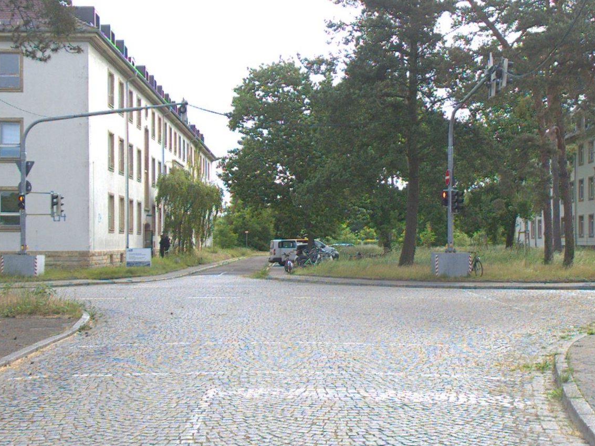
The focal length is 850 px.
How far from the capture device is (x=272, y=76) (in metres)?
55.5

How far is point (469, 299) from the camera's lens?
75.8 ft

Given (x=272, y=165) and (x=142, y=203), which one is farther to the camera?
(x=142, y=203)

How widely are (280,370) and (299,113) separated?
4402 cm

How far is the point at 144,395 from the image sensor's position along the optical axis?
893 centimetres

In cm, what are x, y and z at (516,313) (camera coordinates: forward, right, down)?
(1892, 493, 195)

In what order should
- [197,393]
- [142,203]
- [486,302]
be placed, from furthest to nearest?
[142,203], [486,302], [197,393]

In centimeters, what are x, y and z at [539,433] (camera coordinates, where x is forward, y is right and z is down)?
(721, 208, 173)

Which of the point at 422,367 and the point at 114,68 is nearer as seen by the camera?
the point at 422,367

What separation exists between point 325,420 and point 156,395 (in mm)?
2102

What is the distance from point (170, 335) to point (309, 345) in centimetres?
301

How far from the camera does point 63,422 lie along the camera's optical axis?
755cm

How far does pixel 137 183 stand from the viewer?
58.2 metres

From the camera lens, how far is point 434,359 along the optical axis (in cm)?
1150

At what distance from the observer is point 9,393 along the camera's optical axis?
368 inches

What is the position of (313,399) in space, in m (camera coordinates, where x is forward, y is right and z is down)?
(8.40, 0.16, 1.68)

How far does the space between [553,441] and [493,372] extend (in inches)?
142

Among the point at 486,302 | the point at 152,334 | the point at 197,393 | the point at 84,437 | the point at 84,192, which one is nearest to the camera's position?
the point at 84,437

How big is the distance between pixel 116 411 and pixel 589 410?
14.3 feet

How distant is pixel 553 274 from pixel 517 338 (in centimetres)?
2008

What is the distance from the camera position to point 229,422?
7.34 m

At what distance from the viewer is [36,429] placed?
745 centimetres

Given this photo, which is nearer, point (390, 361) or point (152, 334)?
point (390, 361)
